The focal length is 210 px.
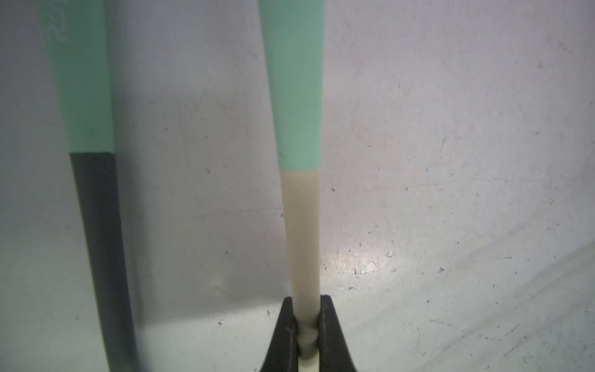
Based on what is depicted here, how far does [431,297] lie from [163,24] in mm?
179

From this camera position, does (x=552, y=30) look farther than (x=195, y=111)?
Yes

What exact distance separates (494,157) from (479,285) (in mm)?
75

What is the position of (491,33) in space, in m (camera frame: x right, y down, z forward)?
(0.088, -0.069, 0.100)

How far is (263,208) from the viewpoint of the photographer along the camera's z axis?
96mm

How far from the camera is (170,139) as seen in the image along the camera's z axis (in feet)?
0.274

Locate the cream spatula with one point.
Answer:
(302, 225)

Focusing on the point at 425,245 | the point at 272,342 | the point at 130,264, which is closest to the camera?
the point at 272,342

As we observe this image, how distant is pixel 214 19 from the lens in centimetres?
7.9

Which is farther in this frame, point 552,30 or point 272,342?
point 552,30

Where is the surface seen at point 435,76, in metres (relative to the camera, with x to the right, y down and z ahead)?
(0.060, -0.049, 0.099)

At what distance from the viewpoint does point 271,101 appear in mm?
85

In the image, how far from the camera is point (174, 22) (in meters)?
0.077

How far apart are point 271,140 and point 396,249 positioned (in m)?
0.085

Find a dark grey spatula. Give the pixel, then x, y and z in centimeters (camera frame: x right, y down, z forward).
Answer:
(96, 232), at (-8.1, 1.6, 8.0)

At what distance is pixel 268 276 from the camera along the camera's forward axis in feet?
0.340

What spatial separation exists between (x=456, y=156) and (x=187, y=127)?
0.128 m

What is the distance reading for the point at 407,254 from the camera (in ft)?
0.380

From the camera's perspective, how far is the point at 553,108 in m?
0.116
